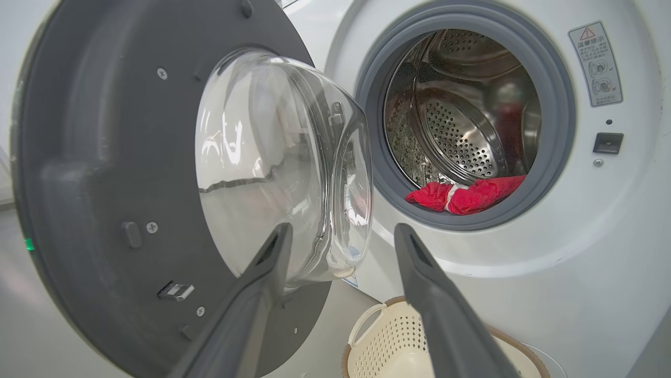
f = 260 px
So how far is the basket @ x=388, y=340 from the warning label @ x=595, y=63?

551mm

Would the basket @ x=388, y=340 be more than 1000mm from the camera in this shot? Yes or no?

no

Give me the range from the camera to the spot at x=123, y=108.

152mm

What's the range from the camera to the warning label @ x=595, y=63?

237mm

Is it the spot at x=168, y=320 or the spot at x=88, y=315 that's closer to the camera?

the spot at x=88, y=315

Report the depth value at the spot at x=480, y=304.

446mm

The spot at x=434, y=129 and the spot at x=196, y=365: which is further from the camera?

the spot at x=434, y=129

Can you tell how far the spot at x=128, y=222 is from the camera?

151mm

